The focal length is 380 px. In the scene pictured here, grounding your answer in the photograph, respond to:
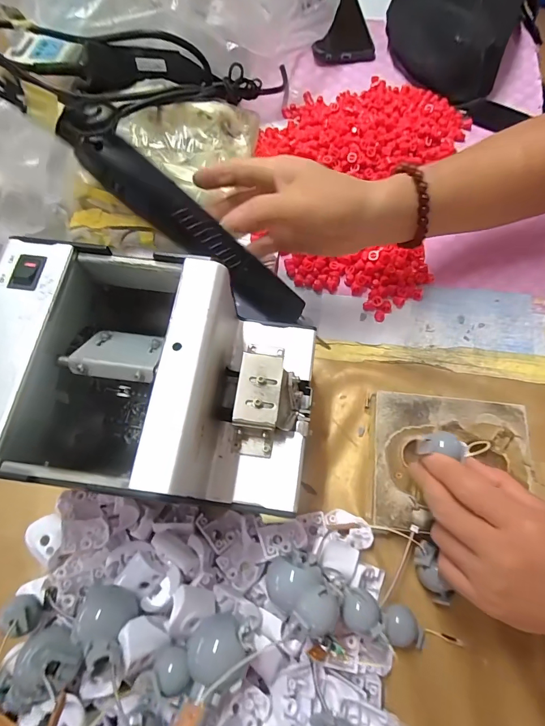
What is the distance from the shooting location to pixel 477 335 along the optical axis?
34.4cm

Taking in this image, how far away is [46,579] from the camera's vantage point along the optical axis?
27.1cm

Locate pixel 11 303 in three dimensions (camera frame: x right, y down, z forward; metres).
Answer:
(-0.134, -0.030, 0.198)

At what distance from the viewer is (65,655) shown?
0.23 m

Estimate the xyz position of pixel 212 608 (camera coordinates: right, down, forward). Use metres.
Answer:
(-0.038, 0.157, 0.236)

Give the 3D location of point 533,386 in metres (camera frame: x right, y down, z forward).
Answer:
(0.227, 0.021, 0.326)

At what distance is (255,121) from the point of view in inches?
17.31

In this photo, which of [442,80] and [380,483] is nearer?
[380,483]

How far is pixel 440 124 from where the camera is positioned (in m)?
0.43

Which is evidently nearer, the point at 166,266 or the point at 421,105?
the point at 166,266

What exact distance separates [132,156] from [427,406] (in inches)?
11.56

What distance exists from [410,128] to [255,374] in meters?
0.35

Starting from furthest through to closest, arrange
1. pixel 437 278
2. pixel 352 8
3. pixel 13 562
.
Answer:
1. pixel 352 8
2. pixel 437 278
3. pixel 13 562

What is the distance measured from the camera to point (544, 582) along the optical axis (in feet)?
0.65

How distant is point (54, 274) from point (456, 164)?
287 mm

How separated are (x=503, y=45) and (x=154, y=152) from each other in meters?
0.39

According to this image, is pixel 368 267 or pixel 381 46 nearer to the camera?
pixel 368 267

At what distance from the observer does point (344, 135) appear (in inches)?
15.81

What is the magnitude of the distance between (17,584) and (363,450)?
28.8 centimetres

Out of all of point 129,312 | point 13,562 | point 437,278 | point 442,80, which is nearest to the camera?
point 129,312

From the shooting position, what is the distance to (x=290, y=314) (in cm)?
32.9

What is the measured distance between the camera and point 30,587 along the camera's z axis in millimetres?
270

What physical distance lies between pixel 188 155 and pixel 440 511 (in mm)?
411
